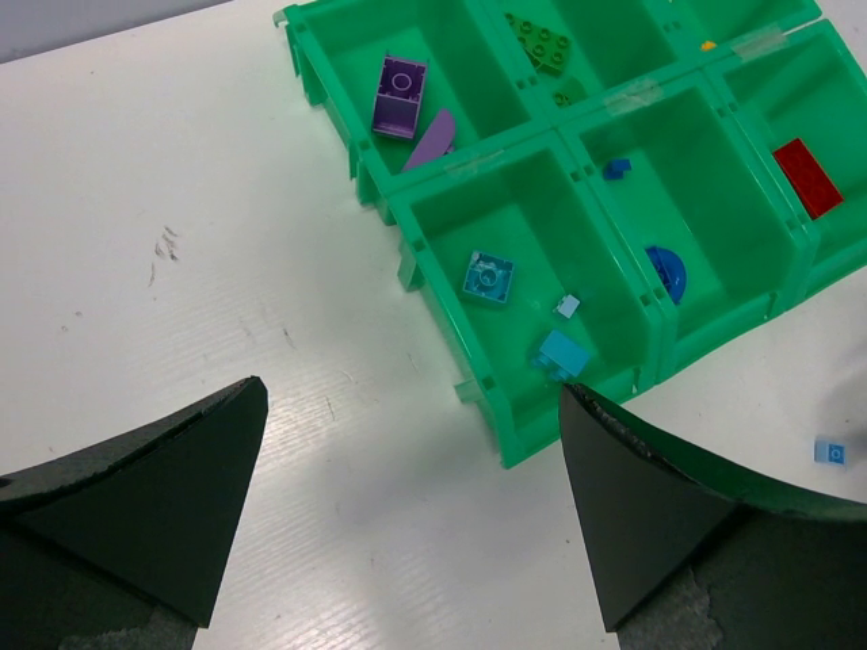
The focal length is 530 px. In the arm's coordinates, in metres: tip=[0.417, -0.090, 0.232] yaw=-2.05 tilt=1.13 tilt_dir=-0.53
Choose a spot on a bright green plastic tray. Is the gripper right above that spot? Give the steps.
Bright green plastic tray: at (699, 121)
Going straight down, the gripper lands at: (385, 431)
Error right in the picture ≈ 0.210 m
Error up in the picture ≈ 0.215 m
Picture right, in the arm's axes = (cos(yaw), sin(yaw)) = (cos(-2.05), sin(-2.05)) = (-0.461, -0.887)
Picture up, in the arm's axes = (-sin(yaw), cos(yaw)) = (0.887, -0.461)
Move = error right × picture right + error up × picture up = 0.210 × (-0.461, -0.887) + 0.215 × (0.887, -0.461) = (0.094, -0.285) m
Target = tip + move = (0.417, -0.090) + (0.094, -0.285) = (0.511, -0.375) m
Distance to move = √(0.094² + (-0.285)²) = 0.300 m
Lined up (within 0.02 m)? 0.300 ≥ 0.02, so no
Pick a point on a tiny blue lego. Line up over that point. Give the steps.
Tiny blue lego: at (561, 355)
Going straight down, the gripper lands at: (385, 431)
Error right in the picture ≈ 0.115 m
Error up in the picture ≈ 0.051 m
Picture right, in the arm's axes = (cos(yaw), sin(yaw)) = (cos(-2.05), sin(-2.05)) = (-0.461, -0.887)
Picture up, in the arm's axes = (-sin(yaw), cos(yaw)) = (0.887, -0.461)
Move = error right × picture right + error up × picture up = 0.115 × (-0.461, -0.887) + 0.051 × (0.887, -0.461) = (-0.008, -0.126) m
Target = tip + move = (0.417, -0.090) + (-0.008, -0.126) = (0.409, -0.216) m
Distance to move = √((-0.008)² + (-0.126)²) = 0.126 m
Lined up to begin with (within 0.02 m)? 0.126 ≥ 0.02, so no
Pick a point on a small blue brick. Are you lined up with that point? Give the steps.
Small blue brick: at (829, 452)
Going straight down, the gripper lands at: (385, 431)
Error right in the picture ≈ 0.333 m
Error up in the picture ≈ -0.010 m
Picture right, in the arm's axes = (cos(yaw), sin(yaw)) = (cos(-2.05), sin(-2.05)) = (-0.461, -0.887)
Picture up, in the arm's axes = (-sin(yaw), cos(yaw)) = (0.887, -0.461)
Move = error right × picture right + error up × picture up = 0.333 × (-0.461, -0.887) + (-0.010) × (0.887, -0.461) = (-0.162, -0.291) m
Target = tip + move = (0.417, -0.090) + (-0.162, -0.291) = (0.255, -0.381) m
Distance to move = √((-0.162)² + (-0.291)²) = 0.333 m
Lined up (within 0.02 m)? 0.333 ≥ 0.02, so no
